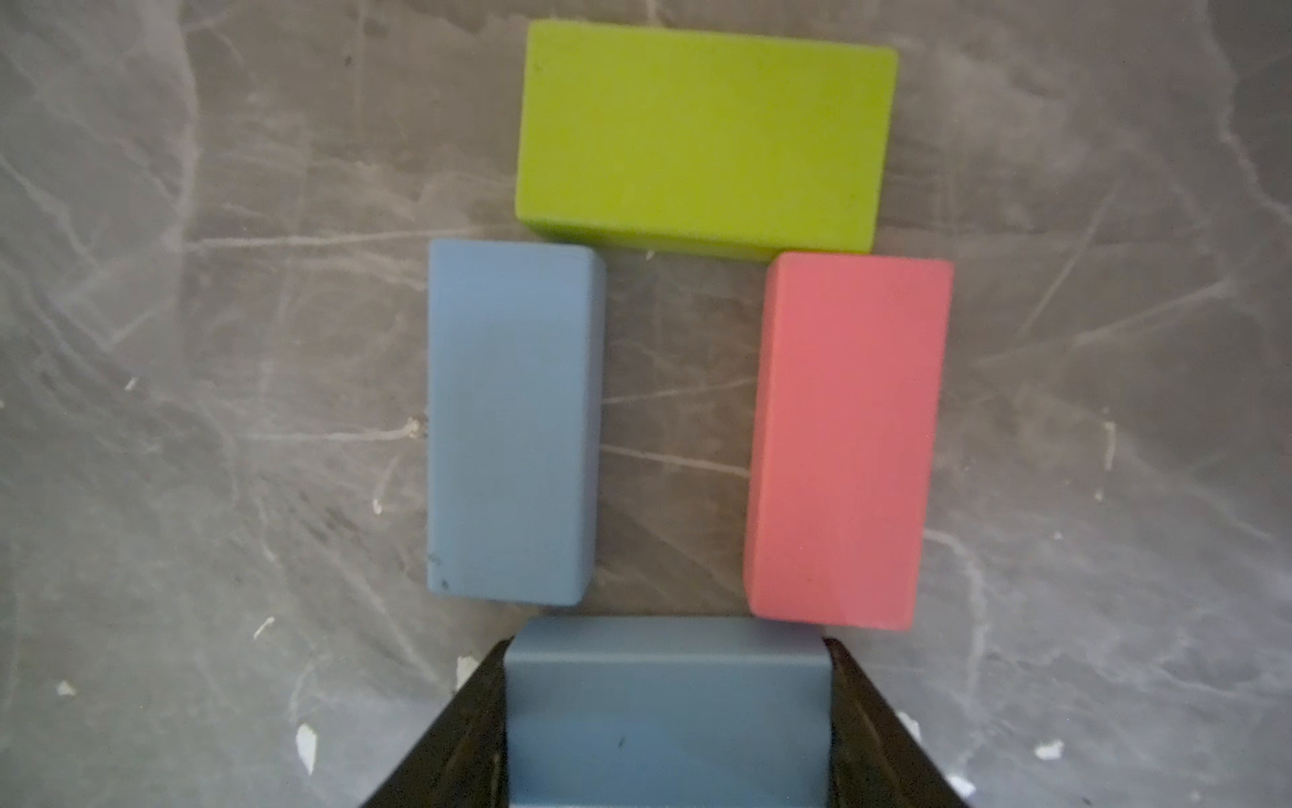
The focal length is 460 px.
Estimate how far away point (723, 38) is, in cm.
6.9
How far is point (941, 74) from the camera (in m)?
0.08
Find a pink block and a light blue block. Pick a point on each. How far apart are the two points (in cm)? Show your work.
Pink block: pixel (850, 441), depth ~ 7.5 cm
Light blue block: pixel (514, 422), depth ~ 7.7 cm
Offset in the image plane ~ 5.6 cm
Depth offset = 7.7 - 7.5 = 0.2 cm
Distance = sqrt(offset in the image plane**2 + depth offset**2) = sqrt(5.6**2 + 0.2**2) = 5.6 cm
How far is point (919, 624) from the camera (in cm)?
9.1
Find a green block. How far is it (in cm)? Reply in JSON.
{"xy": [702, 137], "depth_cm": 7.1}
